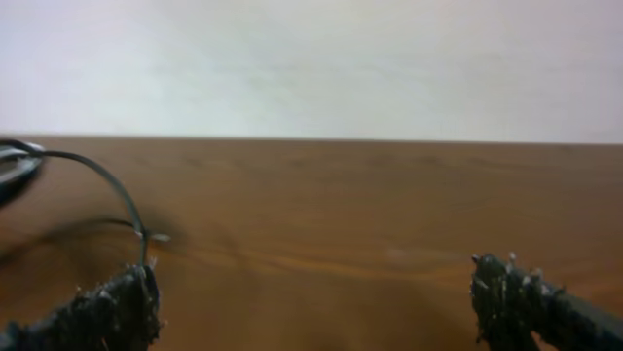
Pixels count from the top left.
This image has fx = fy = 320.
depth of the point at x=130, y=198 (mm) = 478
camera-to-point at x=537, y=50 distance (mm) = 490
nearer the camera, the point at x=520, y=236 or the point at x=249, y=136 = point at x=520, y=236
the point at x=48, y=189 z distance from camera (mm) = 519
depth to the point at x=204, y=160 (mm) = 580
